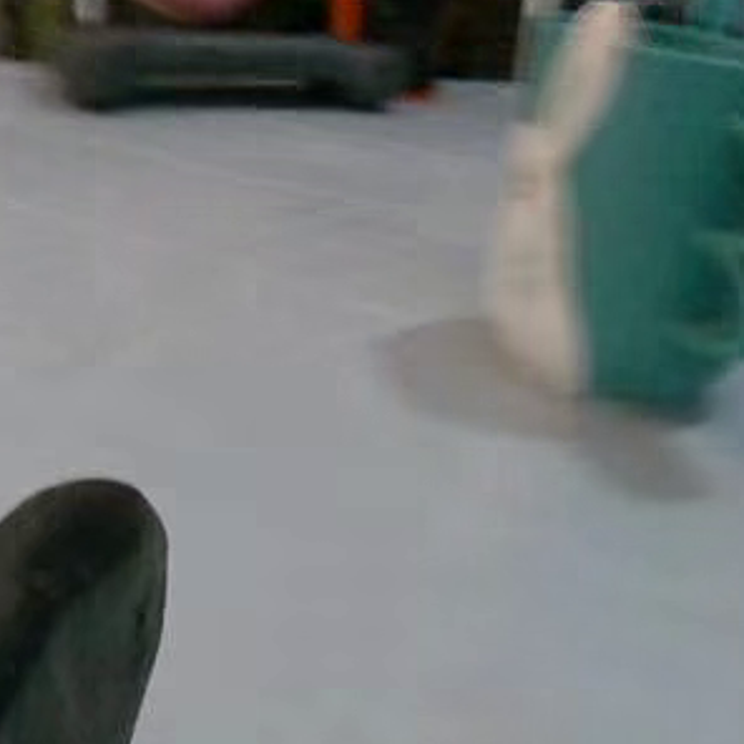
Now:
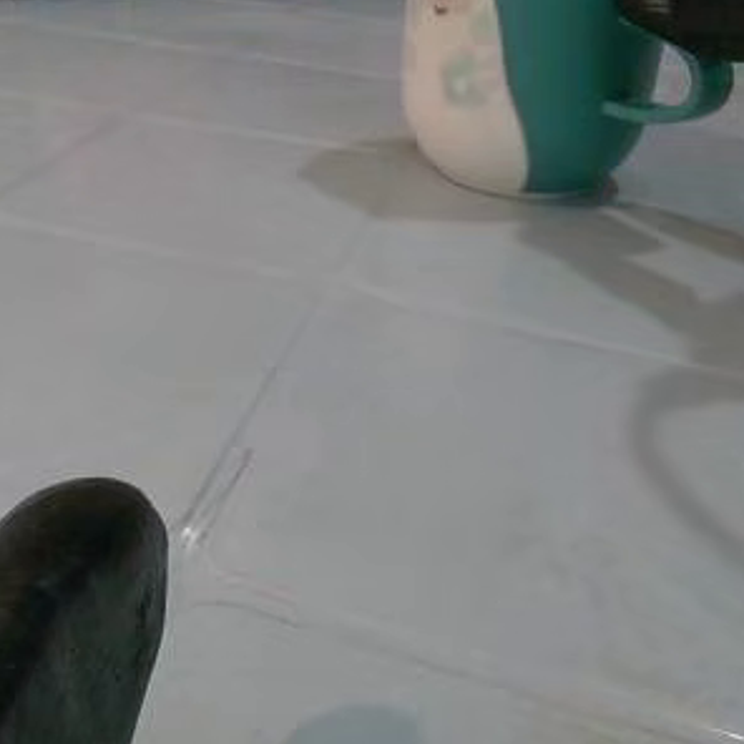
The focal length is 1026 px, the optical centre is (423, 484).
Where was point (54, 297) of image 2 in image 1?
hidden
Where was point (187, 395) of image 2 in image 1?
[273, 647]
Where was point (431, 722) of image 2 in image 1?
out of view
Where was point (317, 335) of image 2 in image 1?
[413, 568]
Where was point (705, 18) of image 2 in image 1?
moved
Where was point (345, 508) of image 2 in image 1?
out of view
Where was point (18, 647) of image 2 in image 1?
on the gripper
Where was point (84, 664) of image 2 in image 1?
on the gripper
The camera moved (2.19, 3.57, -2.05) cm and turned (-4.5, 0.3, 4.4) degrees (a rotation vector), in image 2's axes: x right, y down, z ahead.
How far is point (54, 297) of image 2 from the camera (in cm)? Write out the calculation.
Same point in image 1: hidden, so can't triangulate
Depth by eye ≈ 24.6 cm
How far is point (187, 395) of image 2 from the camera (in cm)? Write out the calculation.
Same point in image 1: (273, 647)
Lens distortion: small
Corrected for the turn = (273, 647) rotated by (4.5, -0.3, -4.4) degrees = (279, 576)
Shift in y = 576 - 395 = 181 px
Pixels from centre = 576 - 484 = 92 px
Depth = (focal length * move down - pixels from centre * move ahead) / shift = (1026 * 3.57 - 92 * (-2.05)) / 181 = (3662.82 - (-188.6)) / 181 = 3851.42 / 181 = 21.3 cm
